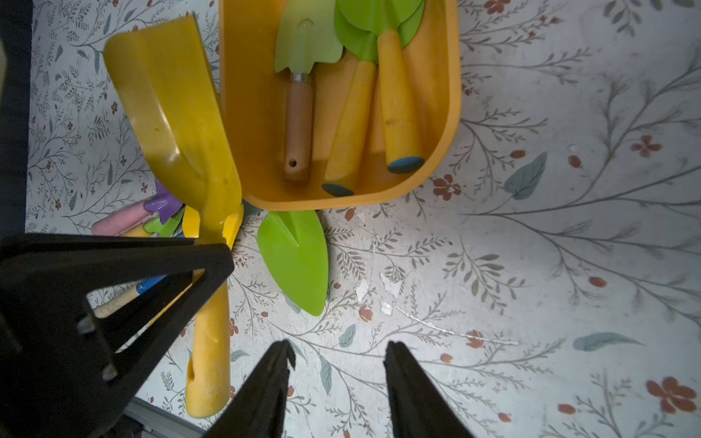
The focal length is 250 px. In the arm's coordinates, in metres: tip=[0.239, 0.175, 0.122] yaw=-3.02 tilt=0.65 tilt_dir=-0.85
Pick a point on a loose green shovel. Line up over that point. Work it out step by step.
Loose green shovel: pixel (296, 261)
Spot straight below the gripper: (396, 289)
Offset right in the image ≈ -0.094 m
Offset up in the image ≈ 0.015 m
Image right, in the arm's axes = (cos(yaw), sin(yaw)) = (cos(-3.02), sin(-3.02)) = (-0.993, -0.121)
Image up, in the arm's axes = (-sin(yaw), cos(yaw)) = (0.121, -0.993)
Move = offset right × image right + offset up × image up = -0.094 × (-0.993, -0.121) + 0.015 × (0.121, -0.993) = (0.095, -0.004) m
New position = tip + move = (0.239, 0.175) + (0.095, -0.004) = (0.334, 0.171) m
Length of the move = √(0.095² + (-0.004)²) = 0.095 m
Already lined up (within 0.02 m)? 0.095 ≥ 0.02, so no
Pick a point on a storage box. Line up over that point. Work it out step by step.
Storage box: pixel (247, 114)
Spot straight below the gripper: (396, 289)
Offset right in the image ≈ -0.115 m
Offset up in the image ≈ 0.135 m
Image right, in the arm's axes = (cos(yaw), sin(yaw)) = (cos(-3.02), sin(-3.02)) = (-0.993, -0.121)
Image up, in the arm's axes = (-sin(yaw), cos(yaw)) = (0.121, -0.993)
Move = offset right × image right + offset up × image up = -0.115 × (-0.993, -0.121) + 0.135 × (0.121, -0.993) = (0.131, -0.120) m
New position = tip + move = (0.239, 0.175) + (0.131, -0.120) = (0.370, 0.055) m
Length of the move = √(0.131² + (-0.120)²) = 0.178 m
Already lined up (within 0.02 m)? 0.178 ≥ 0.02, so no
